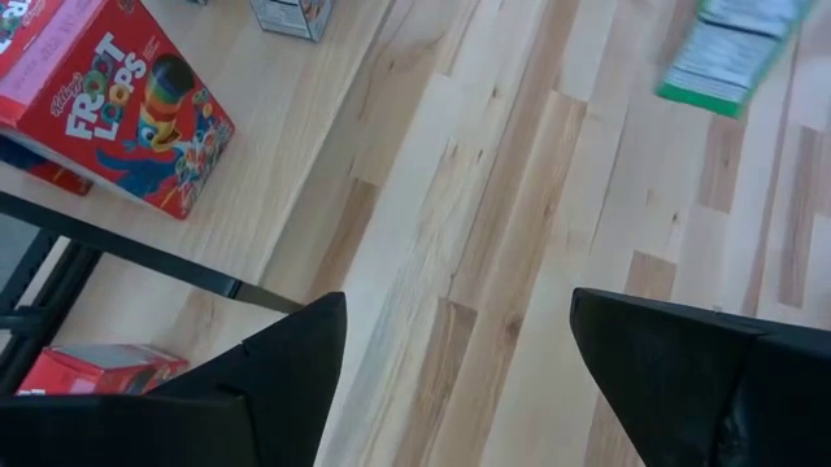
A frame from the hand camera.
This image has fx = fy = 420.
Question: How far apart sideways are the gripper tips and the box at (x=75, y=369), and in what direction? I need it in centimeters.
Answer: 22.6 centimeters to the left

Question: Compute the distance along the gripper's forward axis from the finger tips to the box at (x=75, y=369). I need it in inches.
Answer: 4.7 inches

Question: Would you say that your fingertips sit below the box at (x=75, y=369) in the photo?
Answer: no

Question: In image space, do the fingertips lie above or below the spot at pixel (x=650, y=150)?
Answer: below

